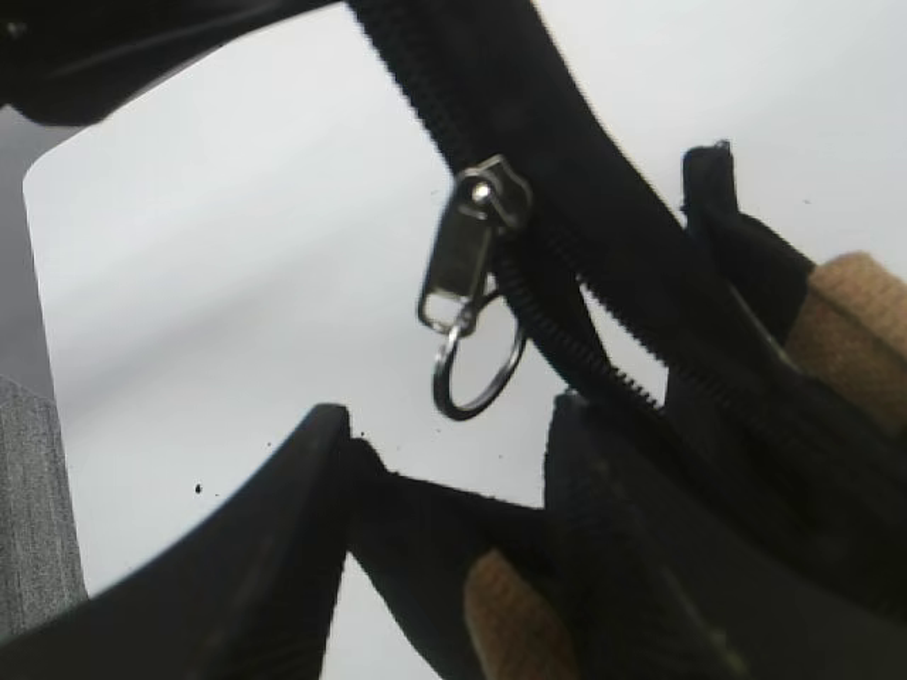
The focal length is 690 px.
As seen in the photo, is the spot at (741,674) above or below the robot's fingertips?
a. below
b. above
a.
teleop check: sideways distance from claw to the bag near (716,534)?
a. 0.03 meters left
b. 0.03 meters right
b.
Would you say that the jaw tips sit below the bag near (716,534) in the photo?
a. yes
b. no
b.
